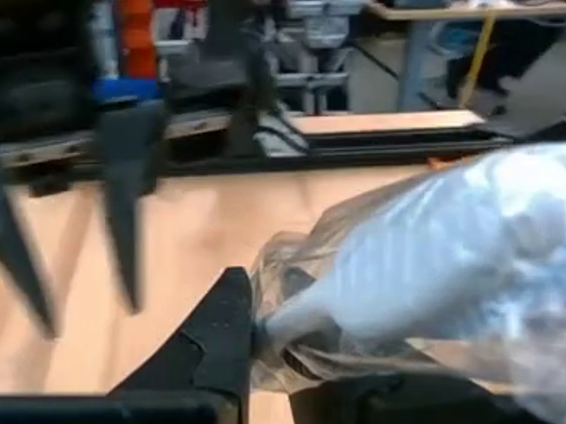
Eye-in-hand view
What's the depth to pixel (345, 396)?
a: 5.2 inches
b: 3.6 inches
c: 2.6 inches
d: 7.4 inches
c
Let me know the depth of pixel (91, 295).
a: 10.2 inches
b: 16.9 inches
b
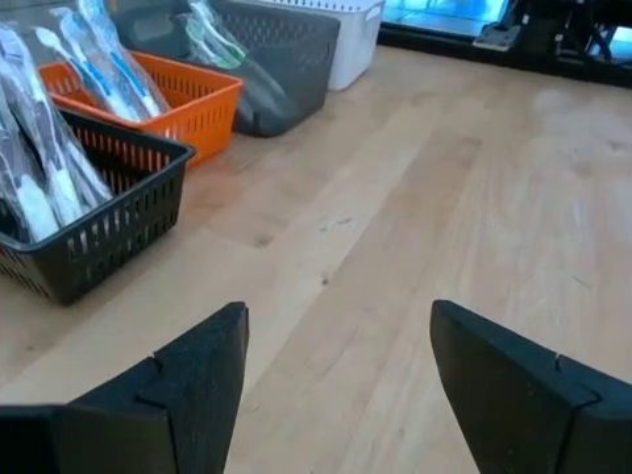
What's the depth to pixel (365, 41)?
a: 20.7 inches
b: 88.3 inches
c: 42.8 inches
a
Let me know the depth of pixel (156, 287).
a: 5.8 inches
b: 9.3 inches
b
